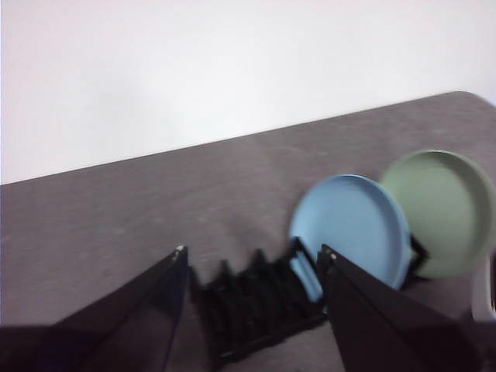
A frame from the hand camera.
Q1. Tell the distance of the fingers tips to the light blue plate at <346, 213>. [mm] Answer in a sentence.
A1. The distance separating the light blue plate from the fingertips is 424 mm.

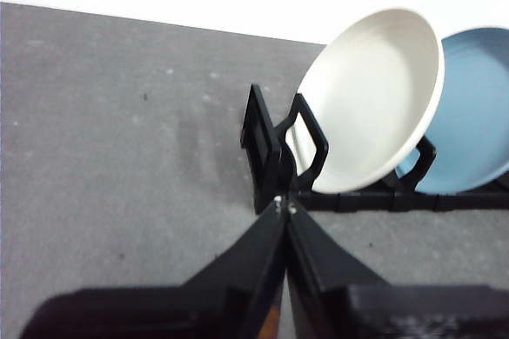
Q2. Tell the distance of the fingers tips to the rack at <275, 176>. [mm] Answer in a sentence.
A2. The distance separating the rack at <275, 176> from the fingertips is 226 mm.

